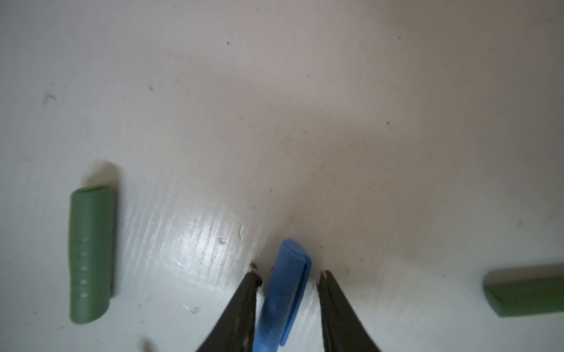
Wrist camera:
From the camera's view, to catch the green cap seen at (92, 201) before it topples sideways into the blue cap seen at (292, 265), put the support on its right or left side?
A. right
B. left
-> A
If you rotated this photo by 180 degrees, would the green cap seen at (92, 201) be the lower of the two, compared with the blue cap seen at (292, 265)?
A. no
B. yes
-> B
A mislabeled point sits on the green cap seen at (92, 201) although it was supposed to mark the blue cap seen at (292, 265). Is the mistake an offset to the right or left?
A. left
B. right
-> A
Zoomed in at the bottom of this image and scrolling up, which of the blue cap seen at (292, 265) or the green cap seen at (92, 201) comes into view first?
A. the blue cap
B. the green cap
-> A
